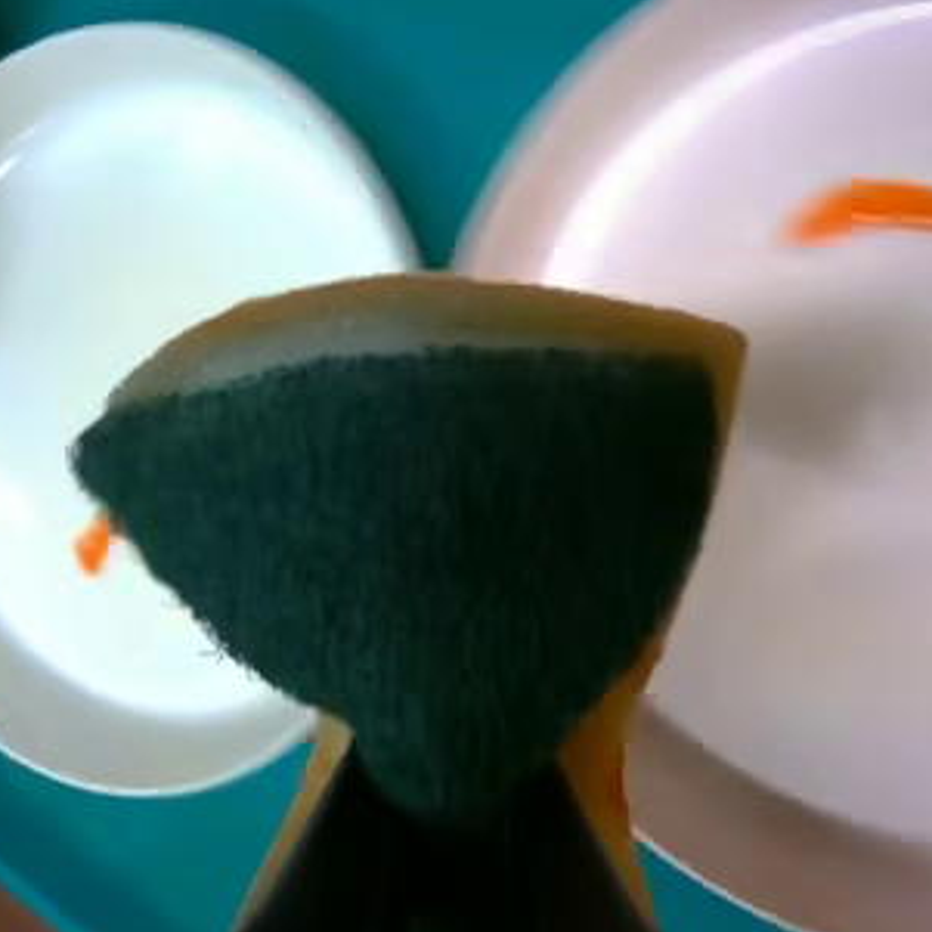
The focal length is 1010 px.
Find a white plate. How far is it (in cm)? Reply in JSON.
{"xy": [134, 187], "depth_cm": 26.0}
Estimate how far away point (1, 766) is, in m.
0.289
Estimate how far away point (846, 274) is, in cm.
19.3
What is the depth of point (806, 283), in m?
0.196
